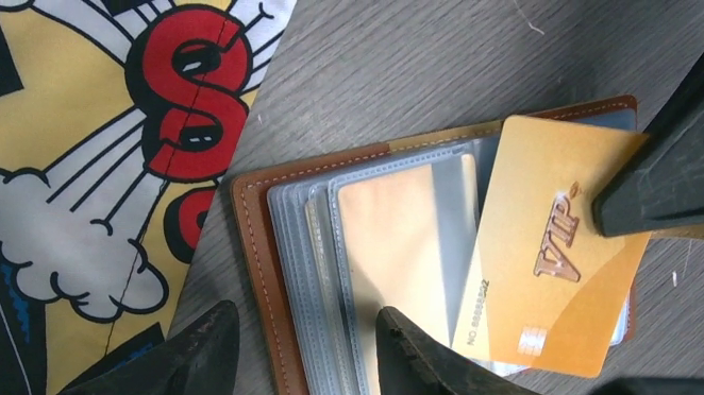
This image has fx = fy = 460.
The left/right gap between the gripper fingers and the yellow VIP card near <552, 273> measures 3.3 in right.
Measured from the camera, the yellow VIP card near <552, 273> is 6.1 in away.
